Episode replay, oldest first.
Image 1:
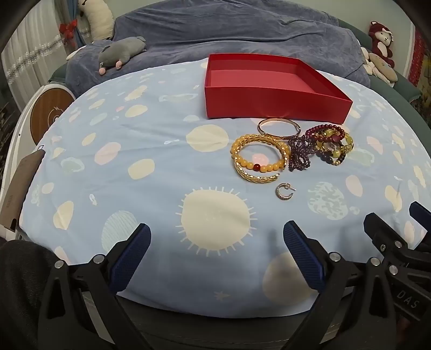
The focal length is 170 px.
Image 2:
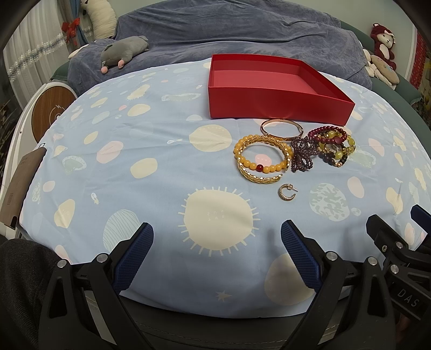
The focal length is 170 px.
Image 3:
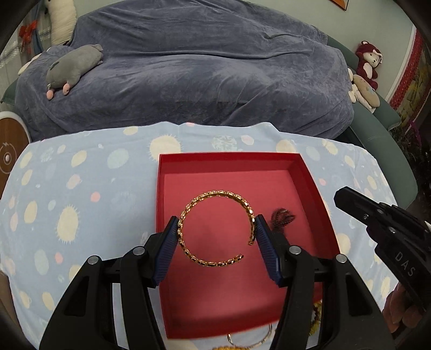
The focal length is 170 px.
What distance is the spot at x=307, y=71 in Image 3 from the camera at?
83.3 cm.
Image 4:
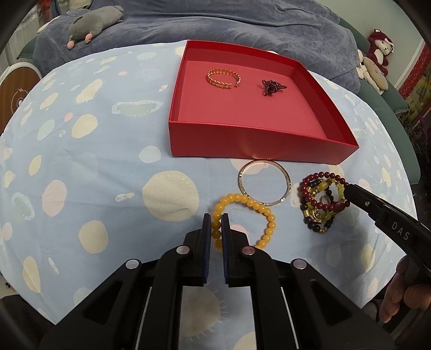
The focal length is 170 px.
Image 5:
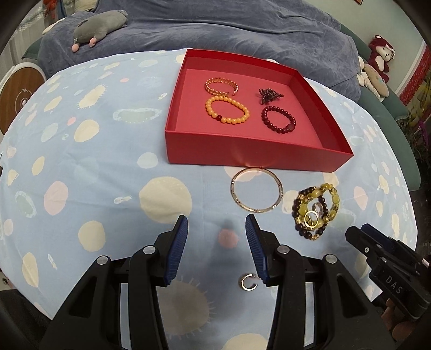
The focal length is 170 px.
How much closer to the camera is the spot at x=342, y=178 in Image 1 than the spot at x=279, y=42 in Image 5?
62.0 cm.
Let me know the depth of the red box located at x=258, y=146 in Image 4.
16.0 cm.
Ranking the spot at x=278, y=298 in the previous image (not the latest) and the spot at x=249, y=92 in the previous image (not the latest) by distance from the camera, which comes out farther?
The spot at x=249, y=92 in the previous image (not the latest).
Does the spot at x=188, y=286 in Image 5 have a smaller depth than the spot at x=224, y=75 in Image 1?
Yes.
